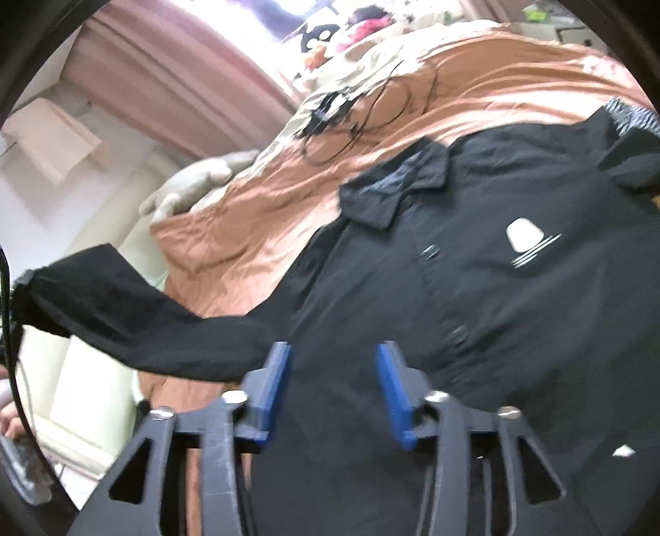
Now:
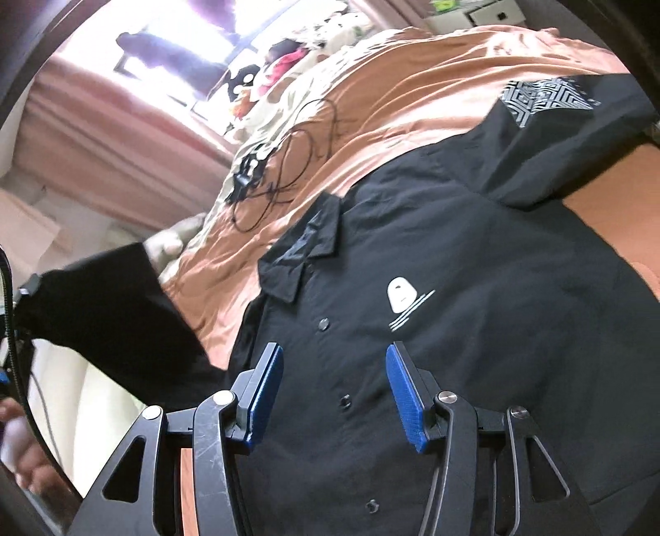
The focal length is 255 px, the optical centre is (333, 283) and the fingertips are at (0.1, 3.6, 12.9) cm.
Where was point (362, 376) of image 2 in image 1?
[481, 309]
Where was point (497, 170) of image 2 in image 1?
[607, 157]
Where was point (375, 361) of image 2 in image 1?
[500, 294]
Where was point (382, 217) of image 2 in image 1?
[497, 168]
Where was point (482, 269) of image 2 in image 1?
[603, 227]
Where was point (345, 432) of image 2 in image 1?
[457, 370]
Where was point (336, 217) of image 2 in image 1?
[446, 158]
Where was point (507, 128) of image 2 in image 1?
[612, 130]
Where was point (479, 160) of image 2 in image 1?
[588, 146]
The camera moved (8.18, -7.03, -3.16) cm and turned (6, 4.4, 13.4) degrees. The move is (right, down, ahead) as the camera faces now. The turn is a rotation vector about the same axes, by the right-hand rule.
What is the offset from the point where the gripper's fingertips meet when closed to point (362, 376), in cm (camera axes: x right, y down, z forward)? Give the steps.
Same point in image 1: (481, 309)
Lens distortion: too large to triangulate
Depth by eye ≈ 21.3 cm
Right of the camera ≈ 2.5 cm
Down from the camera ≈ 8.2 cm
From the fingertips = (right, down, depth) - fingertips = (2.5, 8.2, 21.3) - (0.1, 3.6, 12.9) = (2.4, 4.6, 8.4) cm
If I closed now, would that point be between the fingertips? no
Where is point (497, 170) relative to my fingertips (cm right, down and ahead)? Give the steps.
Same point in image 1: (607, 157)
Lens distortion: too large to triangulate
Depth by eye ≈ 17.3 cm
Right of the camera ≈ 14.3 cm
Down from the camera ≈ -9.8 cm
From the fingertips = (right, down, depth) - fingertips = (14.3, -9.8, 17.3) - (0.1, 3.6, 12.9) = (14.2, -13.4, 4.4) cm
If I closed now, would that point be between the fingertips? no
